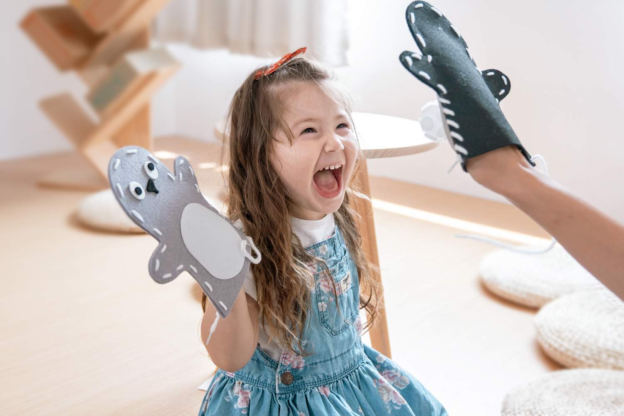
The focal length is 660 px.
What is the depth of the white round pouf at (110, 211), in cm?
204.9
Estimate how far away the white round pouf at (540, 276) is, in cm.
161.4
